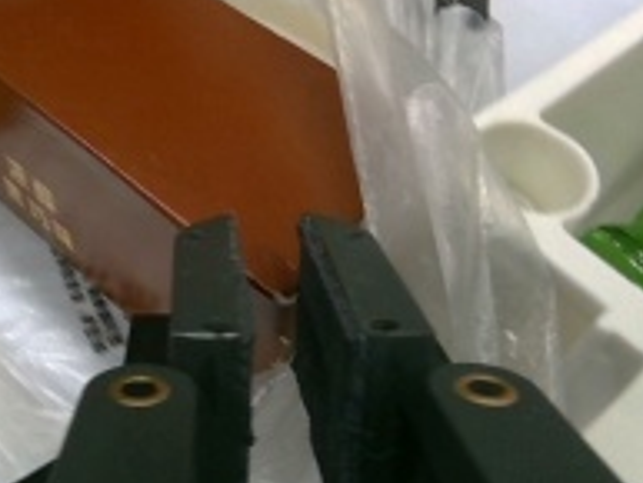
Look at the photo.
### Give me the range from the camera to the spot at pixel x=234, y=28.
13.9 centimetres.

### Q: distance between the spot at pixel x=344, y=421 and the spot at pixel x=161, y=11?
9.6 centimetres.

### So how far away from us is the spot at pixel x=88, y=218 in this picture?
12.9 centimetres.

